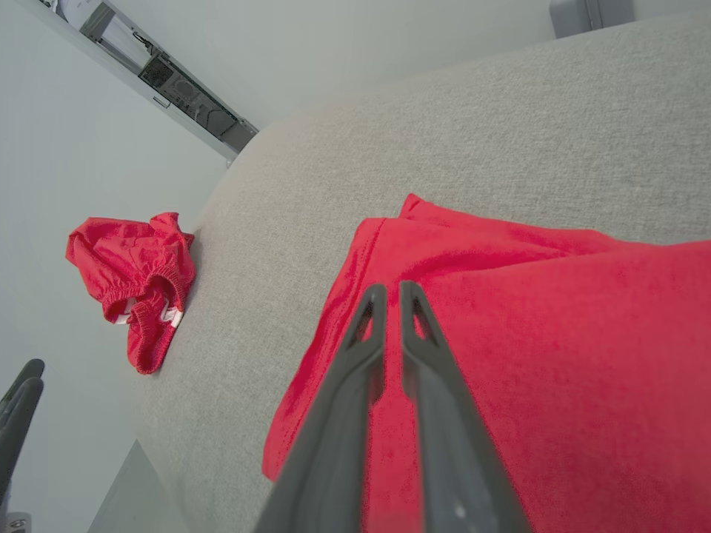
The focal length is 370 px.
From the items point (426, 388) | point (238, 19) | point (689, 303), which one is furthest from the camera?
point (238, 19)

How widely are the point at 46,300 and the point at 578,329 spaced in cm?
103.8

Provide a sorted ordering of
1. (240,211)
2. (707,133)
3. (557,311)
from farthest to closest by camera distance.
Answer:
(240,211), (707,133), (557,311)

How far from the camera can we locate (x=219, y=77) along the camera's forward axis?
42.17 inches

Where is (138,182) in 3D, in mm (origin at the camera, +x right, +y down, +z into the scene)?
(-523, -203, 910)

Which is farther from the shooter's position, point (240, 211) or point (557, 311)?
point (240, 211)

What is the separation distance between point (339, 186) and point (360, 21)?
0.525 m

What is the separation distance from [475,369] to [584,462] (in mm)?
51

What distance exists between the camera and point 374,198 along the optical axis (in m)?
0.313

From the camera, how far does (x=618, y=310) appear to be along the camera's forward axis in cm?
13.3

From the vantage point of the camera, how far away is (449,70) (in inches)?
14.52

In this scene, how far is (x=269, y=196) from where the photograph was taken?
449 mm

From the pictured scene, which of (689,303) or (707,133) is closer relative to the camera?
(689,303)

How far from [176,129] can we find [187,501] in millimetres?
886

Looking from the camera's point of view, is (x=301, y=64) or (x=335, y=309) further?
(x=301, y=64)

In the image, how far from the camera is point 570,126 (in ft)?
0.740

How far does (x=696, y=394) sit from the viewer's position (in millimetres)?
108

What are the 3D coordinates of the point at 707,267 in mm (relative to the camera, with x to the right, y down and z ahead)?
(127, 0, 122)

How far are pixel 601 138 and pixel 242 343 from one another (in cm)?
32.2

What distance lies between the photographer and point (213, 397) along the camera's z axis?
0.346m

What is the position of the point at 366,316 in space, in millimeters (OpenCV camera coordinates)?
(3, 13, 93)

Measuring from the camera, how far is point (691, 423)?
0.107 m

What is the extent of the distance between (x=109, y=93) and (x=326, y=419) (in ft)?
3.427
